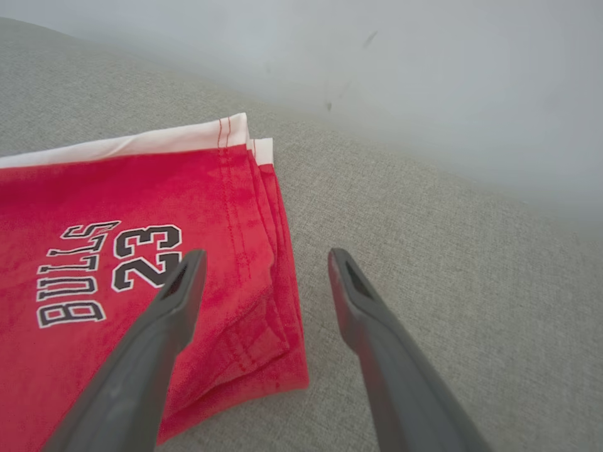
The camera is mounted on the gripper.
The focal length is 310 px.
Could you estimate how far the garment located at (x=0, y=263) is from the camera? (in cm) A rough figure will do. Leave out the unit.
13

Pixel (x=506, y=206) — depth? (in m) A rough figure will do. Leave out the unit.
0.20

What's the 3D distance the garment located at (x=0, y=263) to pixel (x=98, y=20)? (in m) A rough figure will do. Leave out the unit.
0.48

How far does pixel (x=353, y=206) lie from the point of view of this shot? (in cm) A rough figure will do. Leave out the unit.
18

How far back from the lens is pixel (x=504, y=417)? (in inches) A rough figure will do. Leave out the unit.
5

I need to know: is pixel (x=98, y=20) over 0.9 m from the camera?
No.

